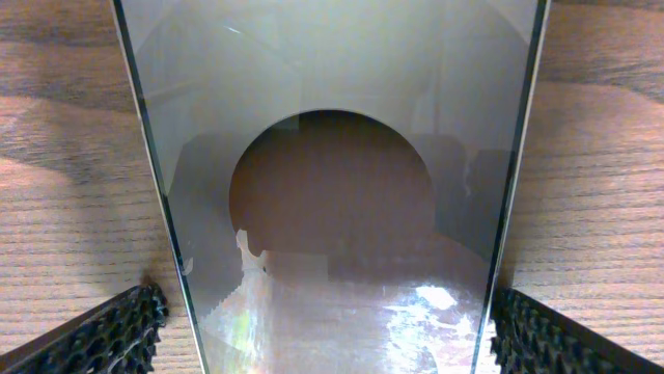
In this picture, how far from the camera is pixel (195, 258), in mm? Close to 87mm.
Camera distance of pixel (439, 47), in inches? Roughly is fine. Estimated at 3in.
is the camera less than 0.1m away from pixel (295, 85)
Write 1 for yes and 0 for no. 1
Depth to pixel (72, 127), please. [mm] 76mm from the camera.
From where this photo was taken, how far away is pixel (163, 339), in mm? That's 101mm.
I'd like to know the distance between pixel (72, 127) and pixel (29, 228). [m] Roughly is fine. That's roughly 0.03m.
